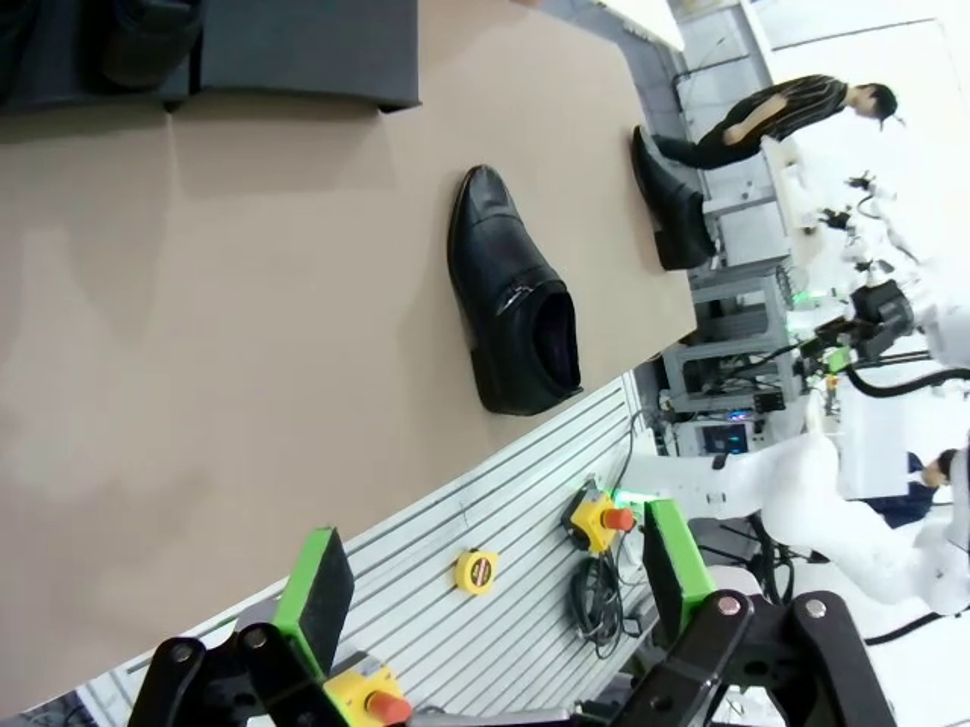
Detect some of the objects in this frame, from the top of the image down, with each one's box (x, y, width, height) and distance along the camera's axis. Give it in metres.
black leather shoe: [102, 0, 106, 89]; 0.223 m
black leather shoe: [630, 126, 85, 144]; 0.906 m
black leather shoe: [447, 165, 135, 250]; 0.519 m
red emergency stop button: [600, 509, 35, 23]; 0.850 m
yellow tape measure: [455, 550, 44, 45]; 0.712 m

